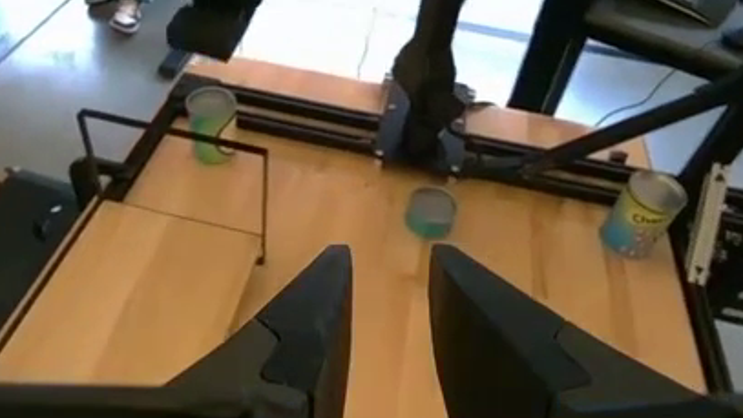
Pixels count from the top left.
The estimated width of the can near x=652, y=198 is 6.5 cm.
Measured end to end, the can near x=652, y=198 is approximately 11.3 cm.
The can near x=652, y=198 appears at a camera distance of 70.7 cm.
